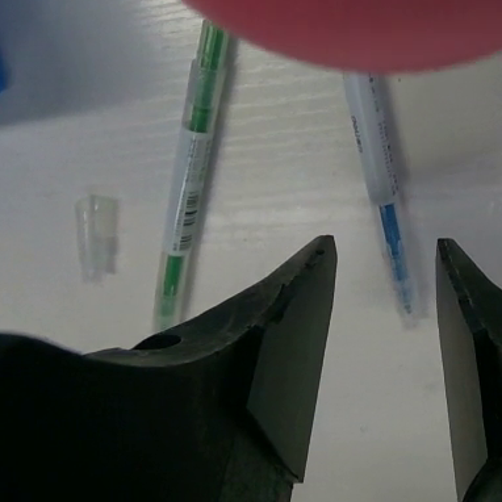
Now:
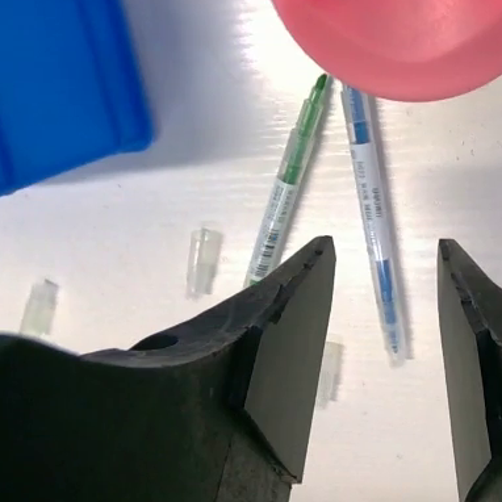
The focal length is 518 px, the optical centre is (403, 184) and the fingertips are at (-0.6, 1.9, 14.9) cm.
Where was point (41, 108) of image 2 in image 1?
out of view
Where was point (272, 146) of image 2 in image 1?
[164, 82]
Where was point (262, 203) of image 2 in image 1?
[164, 157]
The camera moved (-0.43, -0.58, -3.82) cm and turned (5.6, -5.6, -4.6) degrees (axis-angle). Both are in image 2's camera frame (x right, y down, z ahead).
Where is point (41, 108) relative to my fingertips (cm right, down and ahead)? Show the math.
Match in image 1: out of view, so can't triangulate
Depth ≈ 16.1 cm
Right of the camera ≈ -11.4 cm
Down from the camera ≈ -2.4 cm
Offset = (right, down, depth) − fingertips = (-11.4, -2.4, 16.1) − (-0.6, 1.9, 14.9) = (-10.8, -4.3, 1.2) cm
If I closed now, would that point be between the fingertips? no
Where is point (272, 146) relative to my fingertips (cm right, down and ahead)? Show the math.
Match in image 1: (164, 82)
Lens distortion: small
Without the rotation = (164, 82) rotated by (-5.6, 5.6, 4.6) degrees = (232, 121)
Parallax in x = 232 − 272 = -40 px
Pixels from centre = 232 − 403 = -171 px
Depth = (focal length × move right − pixels from centre × move ahead) / parallax = (518 × (-0.43) − (-171) × (-3.82)) / (-40) = (-222.74 − 653.22) / (-40) = -875.96 / (-40) = 21.9 cm
Right of the camera = (x − centre x) × depth / focal length = (272 − 403) × 21.9 / 518 = -5.5 cm
Down from the camera = (y − centre y) × depth / focal length = (146 − 184) × 21.9 / 518 = -1.6 cm
Offset = (right, down, depth) − fingertips = (-5.5, -1.6, 21.9) − (-0.6, 1.9, 14.9) = (-4.9, -3.5, 7.0) cm
If I closed now, would that point be between the fingertips? no
